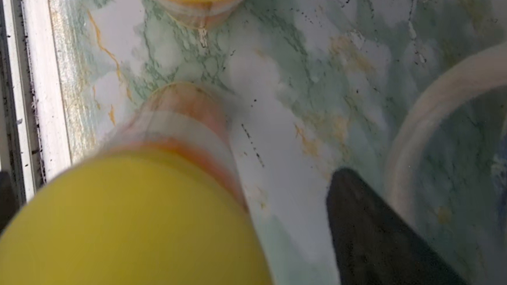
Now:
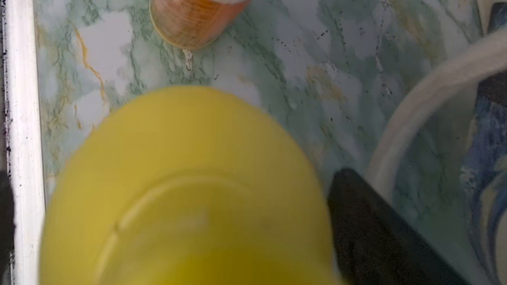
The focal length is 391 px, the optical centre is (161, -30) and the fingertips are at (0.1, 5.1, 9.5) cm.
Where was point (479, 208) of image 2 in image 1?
[505, 213]
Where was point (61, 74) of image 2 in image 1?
[77, 57]
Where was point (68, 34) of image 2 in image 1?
[81, 17]
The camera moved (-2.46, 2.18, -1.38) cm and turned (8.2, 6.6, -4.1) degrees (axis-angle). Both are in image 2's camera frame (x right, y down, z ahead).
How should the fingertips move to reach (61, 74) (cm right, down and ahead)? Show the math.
Same point in image 1: (77, 57)
Lens distortion: small
Corrected for the turn = (77, 57) rotated by (-8.2, -6.6, 4.1) degrees = (15, 114)
Parallax in x = 15 - 61 = -46 px
Pixels from centre = 15 - 161 = -146 px
Depth = (focal length × move right - pixels from centre × move ahead) / parallax = (391 × (-2.46) - (-146) × (-1.38)) / (-46) = (-961.86 - 201.48) / (-46) = -1163.34 / (-46) = 25.3 cm
Right of the camera ≈ -6.5 cm
Down from the camera ≈ 6.2 cm
Offset = (right, down, depth) - fingertips = (-6.5, 6.2, 25.3) - (0.1, 5.1, 9.5) = (-6.6, 1.1, 15.8) cm
Would closing now pinch that exact spot? no
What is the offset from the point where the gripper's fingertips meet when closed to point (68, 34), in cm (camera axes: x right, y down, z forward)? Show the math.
Same point in image 1: (81, 17)
Lens distortion: small
Corrected for the turn = (81, 17) rotated by (-8.2, -6.6, 4.1) degrees = (24, 70)
Parallax in x = 24 - 68 = -44 px
Pixels from centre = 24 - 161 = -137 px
Depth = (focal length × move right - pixels from centre × move ahead) / parallax = (391 × (-2.46) - (-137) × (-1.38)) / (-44) = (-961.86 - 189.06) / (-44) = -1150.92 / (-44) = 26.2 cm
Right of the camera ≈ -6.2 cm
Down from the camera ≈ 3.9 cm
Offset = (right, down, depth) - fingertips = (-6.2, 3.9, 26.2) - (0.1, 5.1, 9.5) = (-6.3, -1.2, 16.7) cm
Would closing now pinch that exact spot? no
